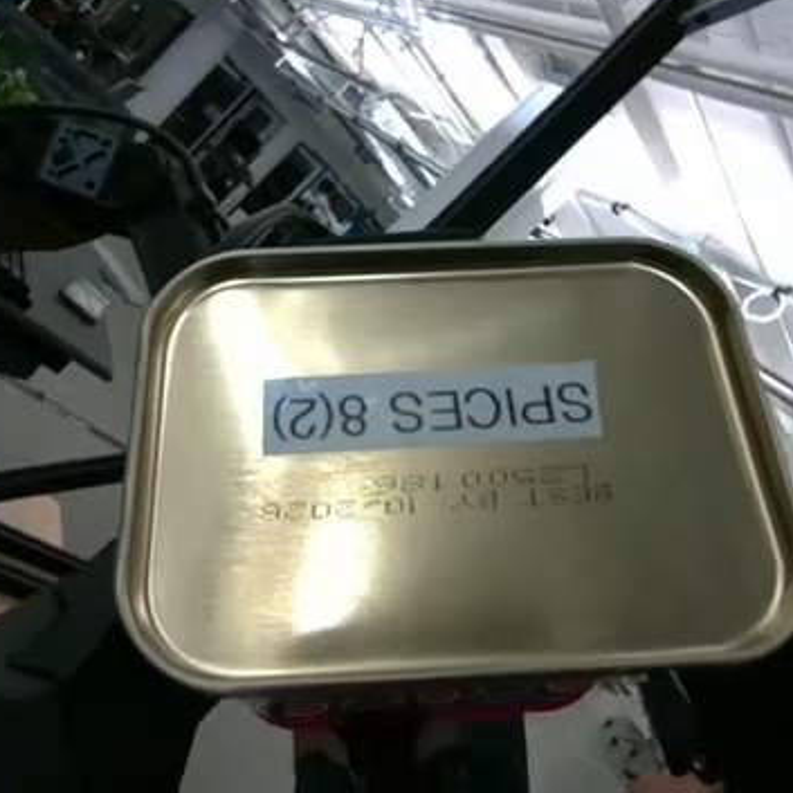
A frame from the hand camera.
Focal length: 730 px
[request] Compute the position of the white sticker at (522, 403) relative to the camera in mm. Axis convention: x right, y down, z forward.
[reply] (15, 1, 72)
